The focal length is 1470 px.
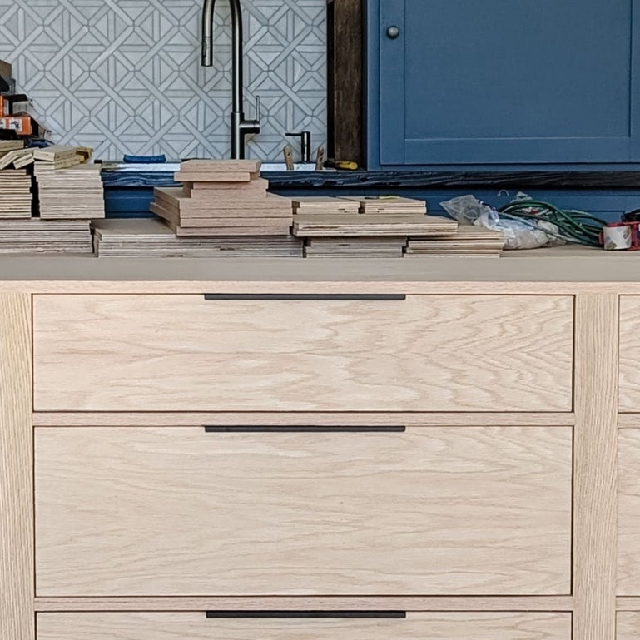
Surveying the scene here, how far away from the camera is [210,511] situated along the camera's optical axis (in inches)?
82.2

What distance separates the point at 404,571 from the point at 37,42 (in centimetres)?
280

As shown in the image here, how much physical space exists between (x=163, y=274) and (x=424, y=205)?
764 millimetres

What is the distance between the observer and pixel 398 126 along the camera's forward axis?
3965 millimetres

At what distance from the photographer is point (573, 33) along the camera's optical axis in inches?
155

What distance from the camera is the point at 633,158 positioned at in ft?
13.0

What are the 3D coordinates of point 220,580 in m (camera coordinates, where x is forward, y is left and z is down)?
(2.10, 0.14, 0.37)

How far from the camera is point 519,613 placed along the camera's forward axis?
2116 millimetres

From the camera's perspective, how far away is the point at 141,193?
3.83m

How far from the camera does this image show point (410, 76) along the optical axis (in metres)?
3.96

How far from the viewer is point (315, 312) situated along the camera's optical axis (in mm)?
2072

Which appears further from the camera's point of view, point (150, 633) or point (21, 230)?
point (21, 230)

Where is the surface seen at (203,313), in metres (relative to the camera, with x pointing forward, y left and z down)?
(2.06, 0.16, -0.01)

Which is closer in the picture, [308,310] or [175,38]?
[308,310]

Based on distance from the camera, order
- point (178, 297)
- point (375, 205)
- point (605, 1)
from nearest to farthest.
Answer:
point (178, 297), point (375, 205), point (605, 1)

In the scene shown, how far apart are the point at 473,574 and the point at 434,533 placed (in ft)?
0.27

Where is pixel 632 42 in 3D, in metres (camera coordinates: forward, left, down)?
(3.94, -0.84, -0.74)

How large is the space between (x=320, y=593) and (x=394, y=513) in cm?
16

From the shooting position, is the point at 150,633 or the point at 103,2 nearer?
the point at 150,633

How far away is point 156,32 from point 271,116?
43cm

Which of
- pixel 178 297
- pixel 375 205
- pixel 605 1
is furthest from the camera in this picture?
pixel 605 1

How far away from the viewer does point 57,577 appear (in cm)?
209

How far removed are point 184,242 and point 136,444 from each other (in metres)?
0.61
